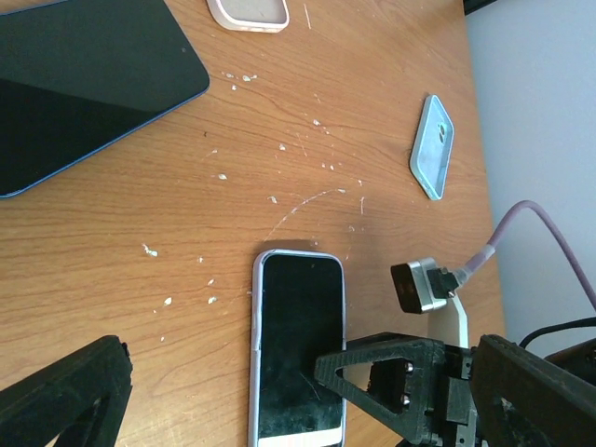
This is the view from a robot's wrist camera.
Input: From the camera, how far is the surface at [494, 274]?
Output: 0.647 meters
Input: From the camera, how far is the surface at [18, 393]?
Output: 0.063 meters
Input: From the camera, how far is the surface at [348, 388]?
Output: 0.248 meters
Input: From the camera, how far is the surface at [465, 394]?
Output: 0.228 meters
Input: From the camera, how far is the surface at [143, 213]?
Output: 0.211 meters
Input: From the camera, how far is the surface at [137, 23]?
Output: 0.213 meters
